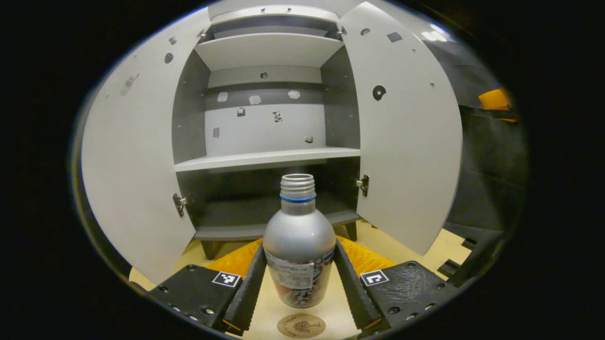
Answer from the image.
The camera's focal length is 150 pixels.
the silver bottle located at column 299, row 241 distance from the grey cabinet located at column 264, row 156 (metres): 0.23
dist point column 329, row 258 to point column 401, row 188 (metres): 0.21
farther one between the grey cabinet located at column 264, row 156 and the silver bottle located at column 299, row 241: grey cabinet
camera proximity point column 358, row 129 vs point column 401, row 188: point column 401, row 188
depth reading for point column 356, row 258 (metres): 0.09
